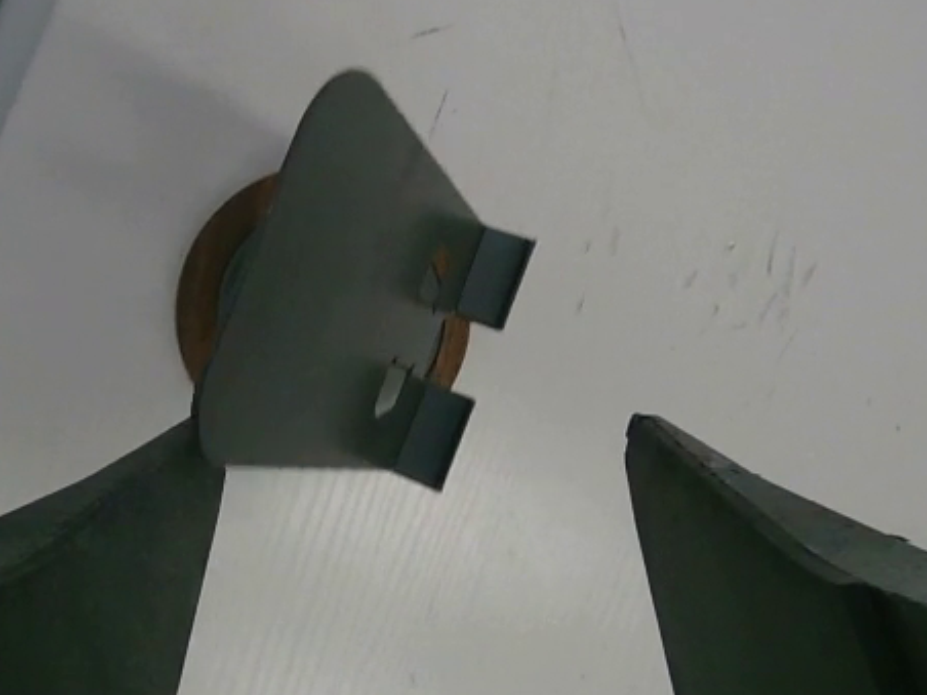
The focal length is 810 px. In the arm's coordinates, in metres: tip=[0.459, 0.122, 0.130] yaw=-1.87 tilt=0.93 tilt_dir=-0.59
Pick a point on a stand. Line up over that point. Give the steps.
Stand: pixel (337, 308)
Where the gripper would land: (374, 416)
Error right in the image ≈ -0.015 m
Error up in the image ≈ 0.022 m
Image right, in the arm's axes = (cos(yaw), sin(yaw)) = (cos(-1.87), sin(-1.87)) = (-0.295, -0.956)
Image up, in the arm's axes = (-sin(yaw), cos(yaw)) = (0.956, -0.295)
Move = error right * image right + error up * image up = -0.015 * (-0.295, -0.956) + 0.022 * (0.956, -0.295) = (0.025, 0.008) m
Target = tip + move = (0.459, 0.122) + (0.025, 0.008) = (0.484, 0.130) m
Length of the move = sqrt(0.025^2 + 0.008^2) = 0.026 m
Lined up to begin with (within 0.02 m)? 0.026 >= 0.02, so no
